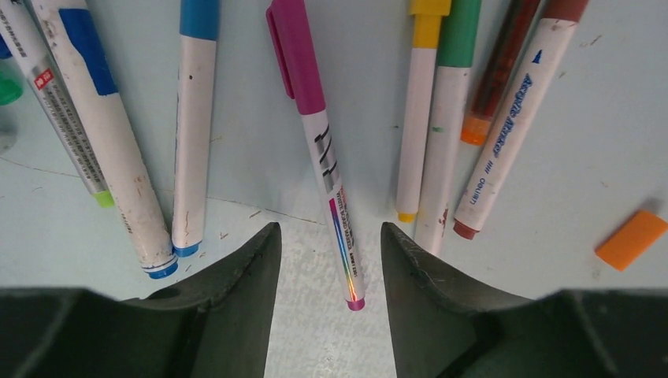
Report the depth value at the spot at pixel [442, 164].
5.6 in
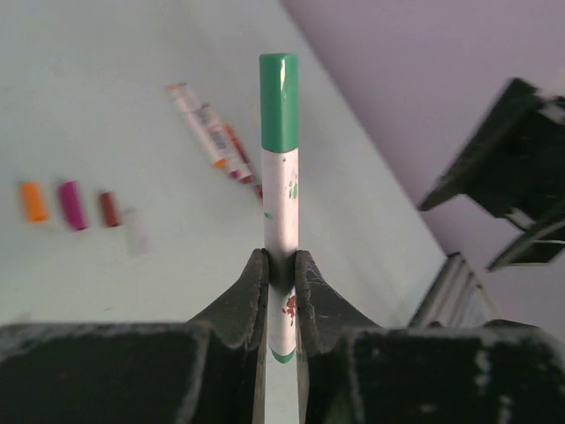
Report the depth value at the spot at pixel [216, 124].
18.1 in
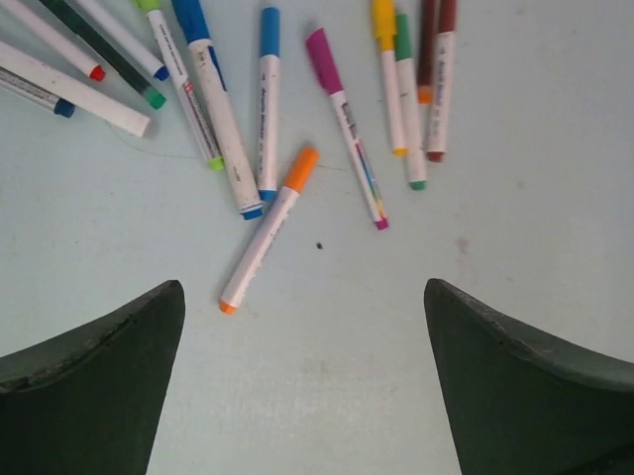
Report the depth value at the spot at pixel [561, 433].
2.8 in
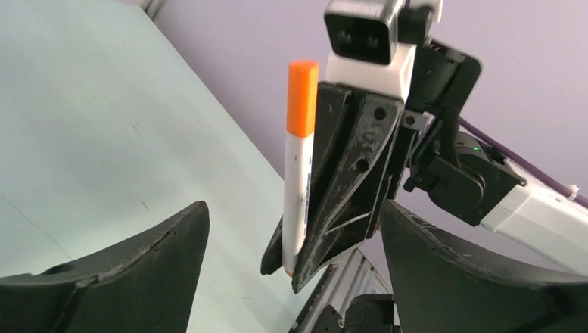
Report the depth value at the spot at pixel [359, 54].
8.2 in
